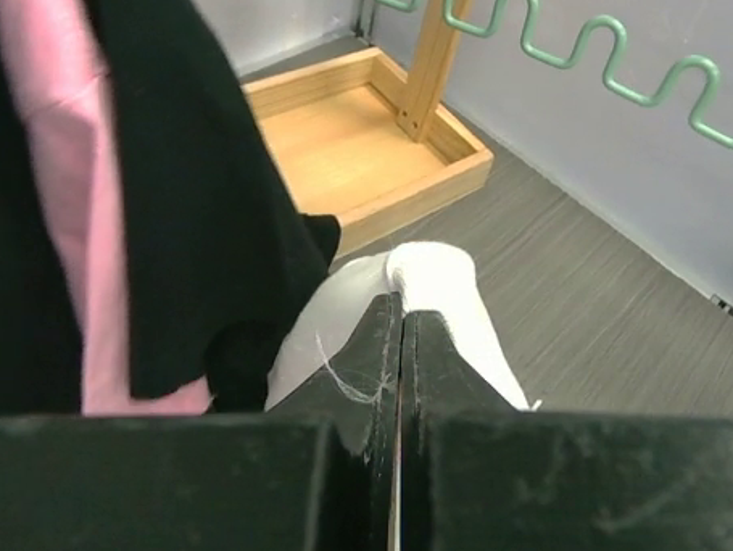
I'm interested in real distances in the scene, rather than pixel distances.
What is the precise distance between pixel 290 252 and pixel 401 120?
1.818 feet

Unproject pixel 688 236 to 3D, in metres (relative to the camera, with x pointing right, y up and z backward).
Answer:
(0.404, 0.049, -0.764)

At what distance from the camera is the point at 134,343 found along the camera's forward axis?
251mm

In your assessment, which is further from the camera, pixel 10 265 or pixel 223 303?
pixel 223 303

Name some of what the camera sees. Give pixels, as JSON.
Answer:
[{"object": "white cloth", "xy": [440, 295]}]

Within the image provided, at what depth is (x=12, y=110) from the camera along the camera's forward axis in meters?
0.204

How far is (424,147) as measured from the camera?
789 millimetres

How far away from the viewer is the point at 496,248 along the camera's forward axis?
709 millimetres

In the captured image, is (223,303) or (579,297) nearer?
(223,303)

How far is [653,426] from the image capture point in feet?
0.112

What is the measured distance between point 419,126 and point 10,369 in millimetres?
598

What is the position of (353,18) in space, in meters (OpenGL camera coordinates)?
(-0.019, 0.395, -0.953)

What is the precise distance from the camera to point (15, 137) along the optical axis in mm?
207

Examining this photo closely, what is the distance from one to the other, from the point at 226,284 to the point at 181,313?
0.023 metres

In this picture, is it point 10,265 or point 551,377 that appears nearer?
point 10,265

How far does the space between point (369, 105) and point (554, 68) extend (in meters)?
0.243

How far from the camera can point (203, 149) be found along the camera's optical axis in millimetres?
230

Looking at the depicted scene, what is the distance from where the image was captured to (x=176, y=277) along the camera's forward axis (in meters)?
0.242
